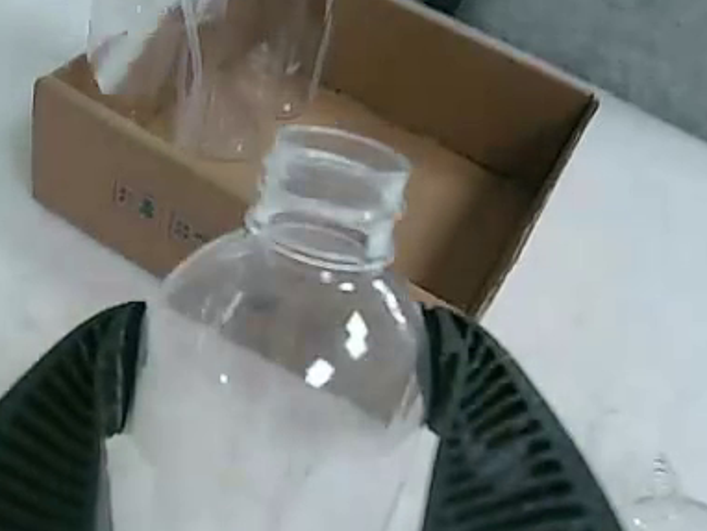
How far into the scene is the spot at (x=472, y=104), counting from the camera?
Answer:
360mm.
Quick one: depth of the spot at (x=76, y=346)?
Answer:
116mm.
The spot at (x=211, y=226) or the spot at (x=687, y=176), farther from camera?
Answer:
The spot at (x=687, y=176).
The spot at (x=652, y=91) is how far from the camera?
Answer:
435mm.
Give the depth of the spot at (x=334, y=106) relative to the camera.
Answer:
382mm.
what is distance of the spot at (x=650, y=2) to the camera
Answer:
416mm.
